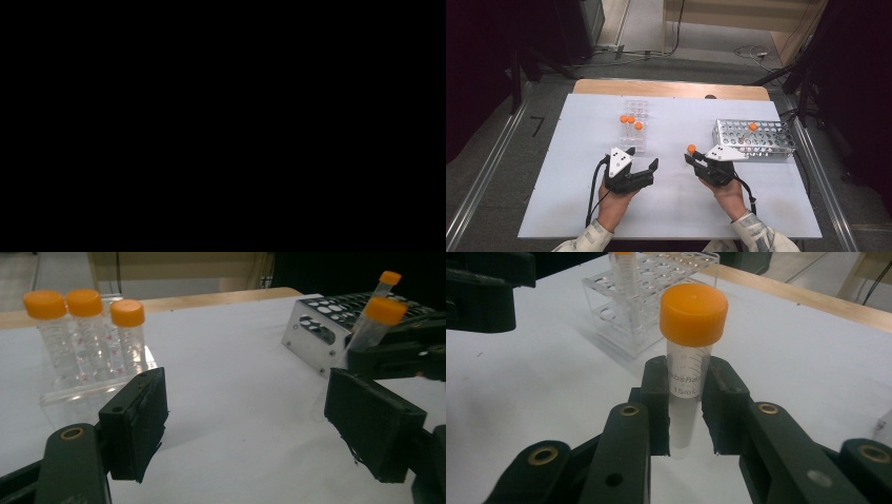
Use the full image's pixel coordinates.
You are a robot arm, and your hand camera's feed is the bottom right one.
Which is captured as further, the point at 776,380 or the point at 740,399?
the point at 776,380

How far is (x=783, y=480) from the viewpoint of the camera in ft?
0.166

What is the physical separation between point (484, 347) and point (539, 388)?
12.0cm

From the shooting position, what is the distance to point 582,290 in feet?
1.292

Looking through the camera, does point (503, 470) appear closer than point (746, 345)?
Yes

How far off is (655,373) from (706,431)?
0.133 metres

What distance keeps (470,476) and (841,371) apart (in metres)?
0.359

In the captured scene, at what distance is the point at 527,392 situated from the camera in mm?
238

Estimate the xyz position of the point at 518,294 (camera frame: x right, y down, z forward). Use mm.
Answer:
(-256, -143, 389)

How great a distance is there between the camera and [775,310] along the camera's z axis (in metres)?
0.332

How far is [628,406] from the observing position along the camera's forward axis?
7.3 centimetres

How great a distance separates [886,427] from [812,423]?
51 millimetres

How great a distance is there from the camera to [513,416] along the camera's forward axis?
0.217 metres

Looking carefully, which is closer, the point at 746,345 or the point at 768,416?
the point at 768,416

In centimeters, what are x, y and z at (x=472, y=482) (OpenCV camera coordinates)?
(-15.2, 8.1, 17.6)

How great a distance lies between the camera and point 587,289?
1.290 ft

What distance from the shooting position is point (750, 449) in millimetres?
73
